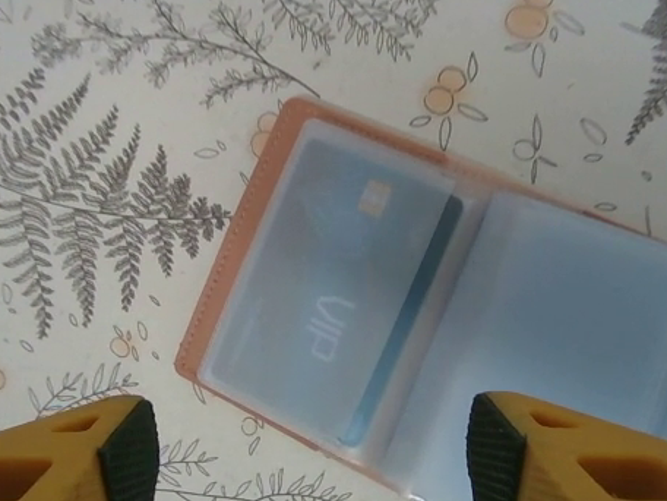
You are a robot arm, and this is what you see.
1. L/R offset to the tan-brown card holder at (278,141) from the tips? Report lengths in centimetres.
With respect to the gripper tips, the lateral displacement of the tan-brown card holder at (278,141) is 1.1 centimetres to the left.
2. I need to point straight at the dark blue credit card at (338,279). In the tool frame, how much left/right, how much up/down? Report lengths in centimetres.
To center the dark blue credit card at (338,279) on the tool axis, the gripper moves 0.9 centimetres to the right and 2.9 centimetres down.
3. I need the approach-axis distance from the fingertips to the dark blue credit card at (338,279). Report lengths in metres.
Ignoring sideways offset, the dark blue credit card at (338,279) is ahead of the fingertips along the gripper's axis by 0.088 metres.
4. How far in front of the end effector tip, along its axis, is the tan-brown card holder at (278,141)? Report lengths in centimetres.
For the fingertips to be even with the tan-brown card holder at (278,141), the arm must advance 11.8 centimetres.
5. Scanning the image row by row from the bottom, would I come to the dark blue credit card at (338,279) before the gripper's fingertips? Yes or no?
No.
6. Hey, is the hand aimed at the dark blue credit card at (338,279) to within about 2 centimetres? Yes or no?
no
